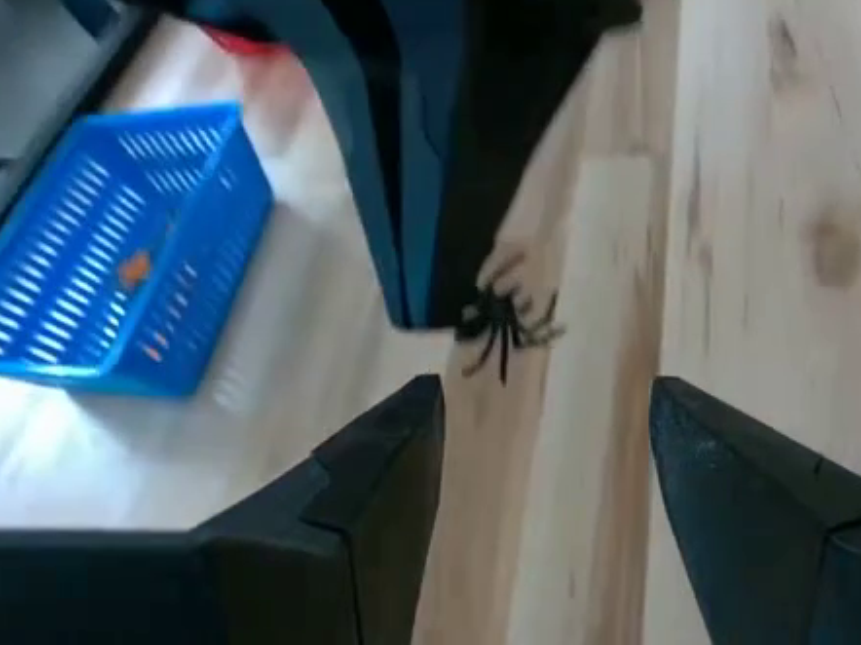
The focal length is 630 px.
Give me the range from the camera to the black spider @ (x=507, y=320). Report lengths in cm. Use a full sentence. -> By my estimate, the black spider @ (x=507, y=320) is 14.5 cm from the camera.
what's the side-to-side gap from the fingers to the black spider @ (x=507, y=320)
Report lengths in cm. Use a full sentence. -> The left/right displacement of the black spider @ (x=507, y=320) relative to the tool tip is 0.8 cm to the left.
